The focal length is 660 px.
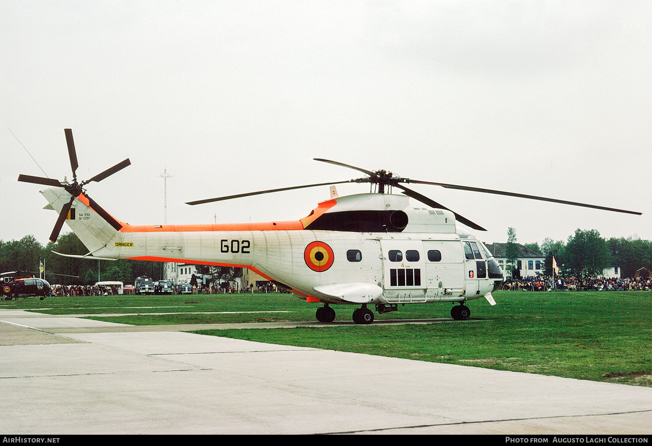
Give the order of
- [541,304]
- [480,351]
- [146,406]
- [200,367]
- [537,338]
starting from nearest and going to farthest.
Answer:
[146,406], [200,367], [480,351], [537,338], [541,304]

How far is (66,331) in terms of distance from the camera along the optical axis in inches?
770

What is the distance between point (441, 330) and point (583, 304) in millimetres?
21739

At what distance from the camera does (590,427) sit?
636 centimetres

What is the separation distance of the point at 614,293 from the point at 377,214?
43412 millimetres

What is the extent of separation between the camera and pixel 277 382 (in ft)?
31.4

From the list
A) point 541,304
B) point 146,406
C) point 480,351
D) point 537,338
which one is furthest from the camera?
point 541,304

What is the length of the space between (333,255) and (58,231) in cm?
973

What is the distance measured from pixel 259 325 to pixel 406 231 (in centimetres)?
680

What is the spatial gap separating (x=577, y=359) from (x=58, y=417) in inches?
355

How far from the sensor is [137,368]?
11.1 metres

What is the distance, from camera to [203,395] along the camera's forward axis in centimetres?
841

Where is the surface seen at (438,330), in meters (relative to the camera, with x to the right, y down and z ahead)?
(3.31, 3.16, 19.56)

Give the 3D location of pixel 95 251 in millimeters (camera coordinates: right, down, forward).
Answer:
(-7939, 980, 22859)

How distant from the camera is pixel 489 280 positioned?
26.6 metres

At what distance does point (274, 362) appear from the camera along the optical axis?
11.9 m

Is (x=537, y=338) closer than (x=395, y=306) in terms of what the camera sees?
Yes

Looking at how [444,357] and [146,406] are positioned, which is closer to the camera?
[146,406]

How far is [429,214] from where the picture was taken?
25766 mm

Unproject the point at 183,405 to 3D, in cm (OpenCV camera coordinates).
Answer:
(-165, 211, 770)

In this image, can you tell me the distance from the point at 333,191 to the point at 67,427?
63.4 ft

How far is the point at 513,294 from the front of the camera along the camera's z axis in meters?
64.4

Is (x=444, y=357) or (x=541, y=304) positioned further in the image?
(x=541, y=304)
